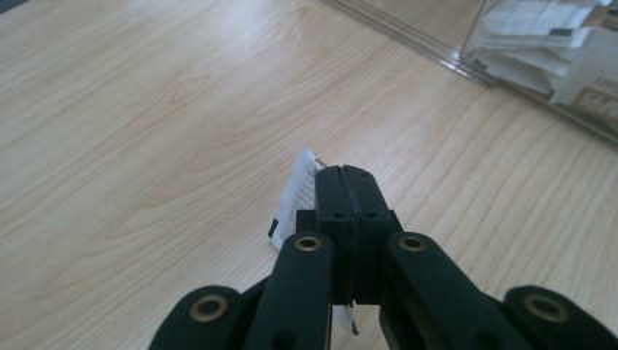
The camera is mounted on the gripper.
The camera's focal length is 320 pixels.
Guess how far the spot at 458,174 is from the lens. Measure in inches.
7
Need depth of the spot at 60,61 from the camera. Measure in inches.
9
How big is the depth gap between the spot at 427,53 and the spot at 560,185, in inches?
2
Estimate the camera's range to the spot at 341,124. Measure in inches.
8
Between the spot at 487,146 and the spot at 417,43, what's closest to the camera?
spot at 487,146
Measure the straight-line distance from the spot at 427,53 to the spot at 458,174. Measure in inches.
4
